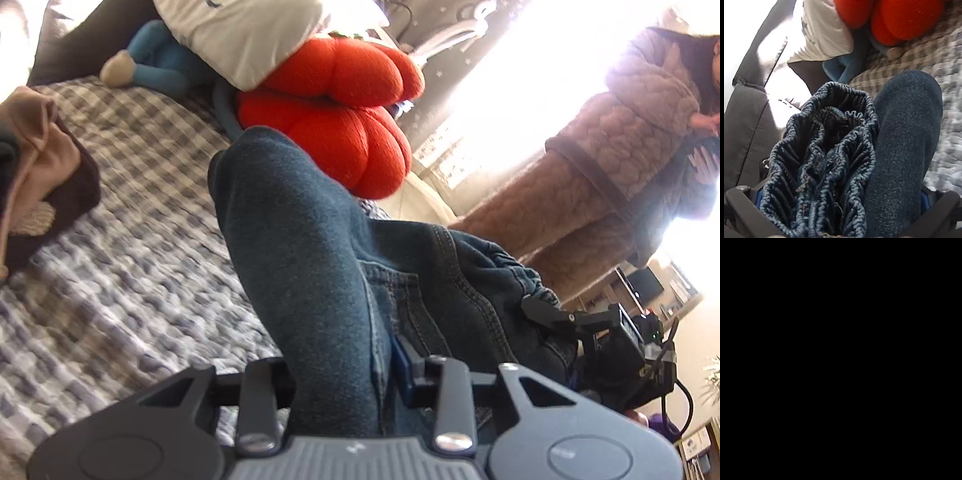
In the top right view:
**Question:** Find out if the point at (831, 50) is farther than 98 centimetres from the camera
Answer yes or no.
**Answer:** no

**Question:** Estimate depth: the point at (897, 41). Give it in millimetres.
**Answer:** 491

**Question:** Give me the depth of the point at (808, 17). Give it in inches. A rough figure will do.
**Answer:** 23

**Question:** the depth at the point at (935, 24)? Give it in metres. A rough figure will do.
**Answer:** 0.39

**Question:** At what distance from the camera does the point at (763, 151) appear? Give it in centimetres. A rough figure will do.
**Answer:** 76

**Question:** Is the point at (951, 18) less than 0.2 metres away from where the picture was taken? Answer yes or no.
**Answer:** no

